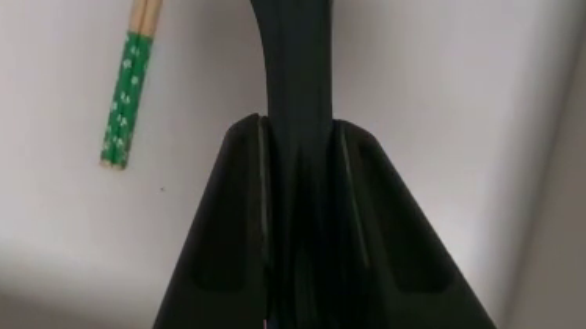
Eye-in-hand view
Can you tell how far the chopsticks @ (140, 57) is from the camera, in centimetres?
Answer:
About 27.4 cm.
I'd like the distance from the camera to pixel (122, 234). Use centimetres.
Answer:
About 28.1 cm.
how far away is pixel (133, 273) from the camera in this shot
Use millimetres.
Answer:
About 281 mm.
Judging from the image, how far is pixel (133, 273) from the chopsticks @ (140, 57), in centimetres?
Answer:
About 12.0 cm.
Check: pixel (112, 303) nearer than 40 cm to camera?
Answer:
Yes.
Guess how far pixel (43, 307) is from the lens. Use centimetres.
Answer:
About 27.7 cm.
